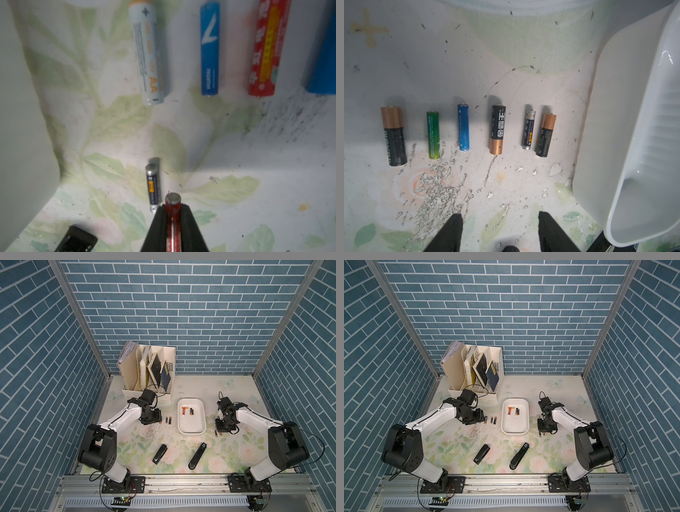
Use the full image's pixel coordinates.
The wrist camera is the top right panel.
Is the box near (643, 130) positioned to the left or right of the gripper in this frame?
Right, no doubt.

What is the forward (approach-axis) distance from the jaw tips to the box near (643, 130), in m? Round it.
0.14m forward.

